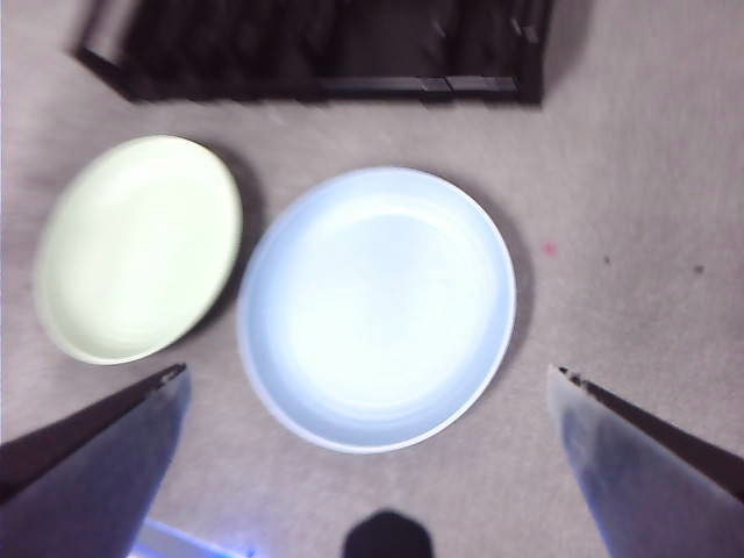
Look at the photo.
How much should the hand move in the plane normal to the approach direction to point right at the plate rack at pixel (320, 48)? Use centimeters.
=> 5.1 to the left, 9.2 up
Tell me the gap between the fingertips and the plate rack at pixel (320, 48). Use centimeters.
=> 38.8
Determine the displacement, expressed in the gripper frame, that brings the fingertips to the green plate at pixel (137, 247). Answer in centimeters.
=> 21.5 to the left, 7.1 down, 33.0 forward
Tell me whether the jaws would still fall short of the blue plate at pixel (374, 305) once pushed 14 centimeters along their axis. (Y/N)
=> Y
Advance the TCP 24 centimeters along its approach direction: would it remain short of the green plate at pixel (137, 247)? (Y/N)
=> Y
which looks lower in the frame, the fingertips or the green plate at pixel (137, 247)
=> the fingertips
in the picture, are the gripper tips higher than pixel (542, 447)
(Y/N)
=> Y
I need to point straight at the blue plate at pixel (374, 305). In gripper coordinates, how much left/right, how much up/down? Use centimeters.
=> 0.4 to the left, 8.5 down
